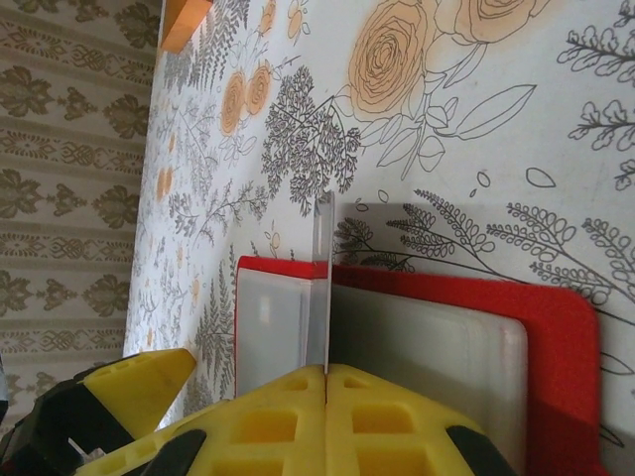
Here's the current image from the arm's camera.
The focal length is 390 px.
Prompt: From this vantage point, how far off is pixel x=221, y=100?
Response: 266 millimetres

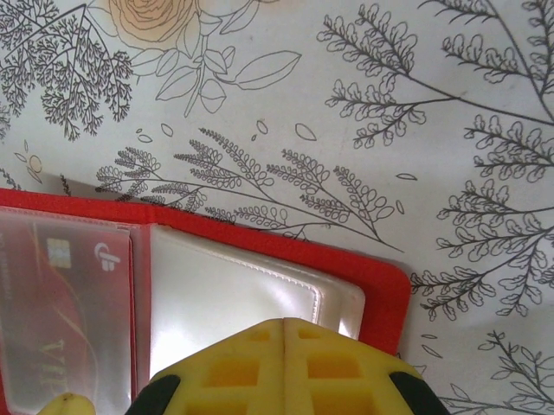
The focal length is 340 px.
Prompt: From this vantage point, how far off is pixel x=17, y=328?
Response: 131 millimetres

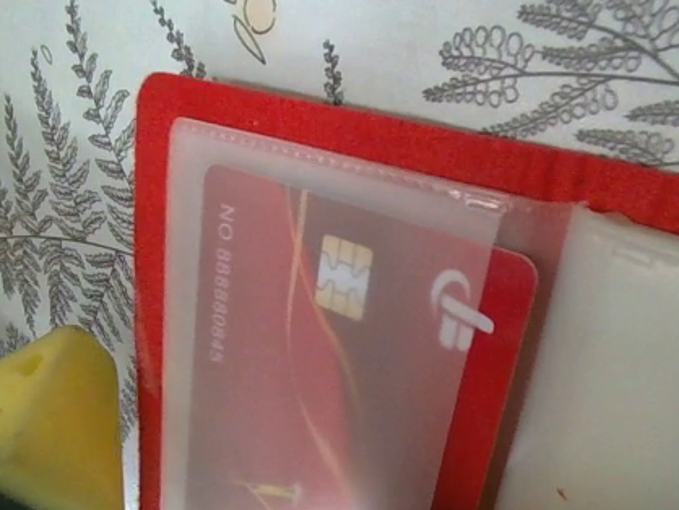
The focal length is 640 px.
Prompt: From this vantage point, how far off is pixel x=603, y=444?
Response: 74 millimetres

